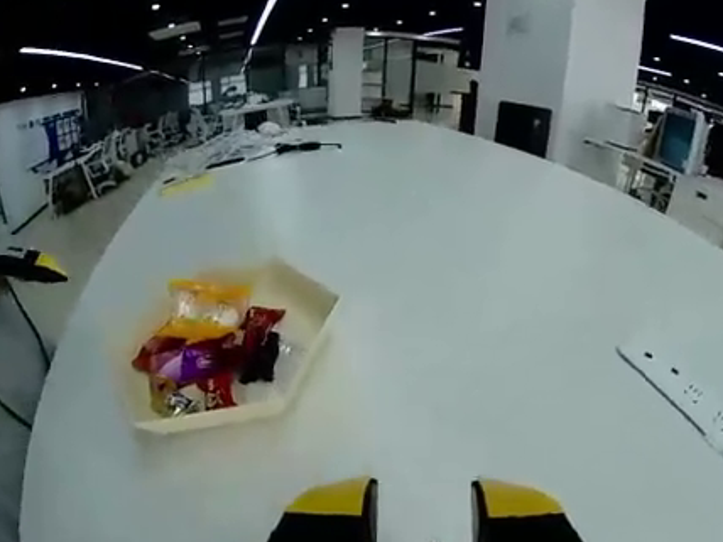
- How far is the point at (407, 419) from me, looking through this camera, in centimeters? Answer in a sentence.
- From the lens, the point at (407, 419) is about 22.8 cm away.
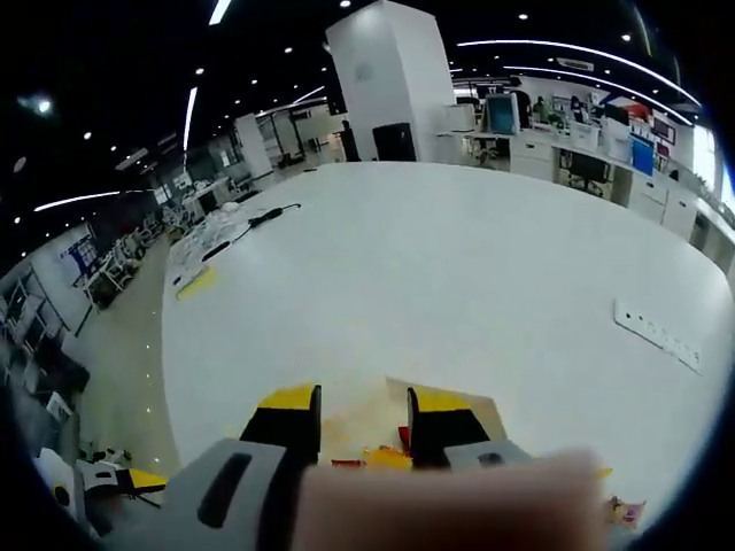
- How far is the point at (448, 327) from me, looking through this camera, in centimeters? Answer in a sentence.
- From the lens, the point at (448, 327) is about 30.2 cm away.
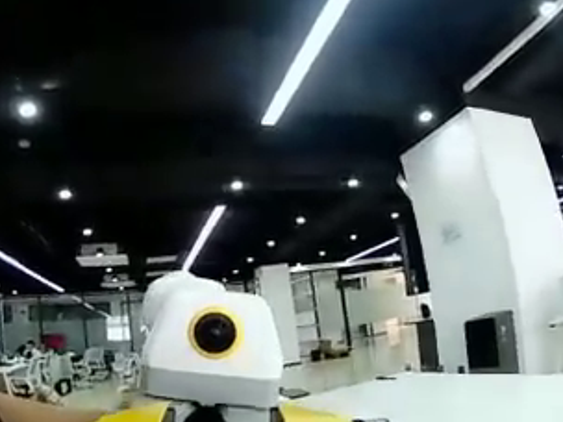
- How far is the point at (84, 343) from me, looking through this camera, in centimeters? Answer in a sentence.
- From the lens, the point at (84, 343) is about 552.5 cm away.
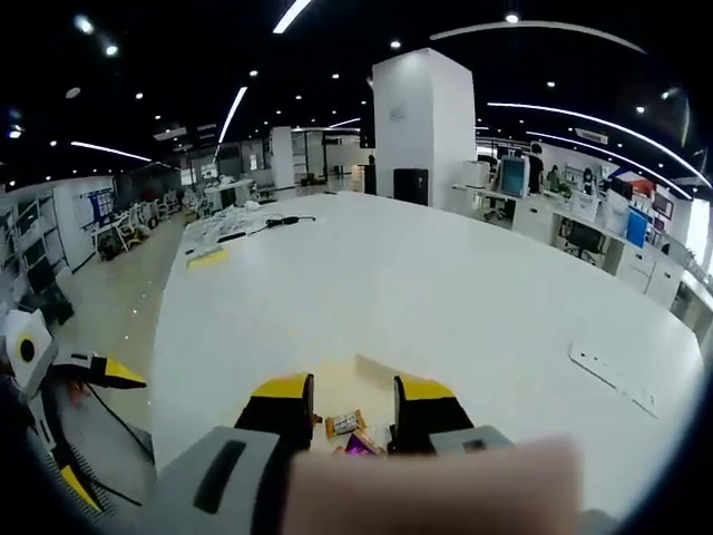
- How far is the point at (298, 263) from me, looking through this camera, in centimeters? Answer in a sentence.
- From the lens, the point at (298, 263) is about 58.5 cm away.
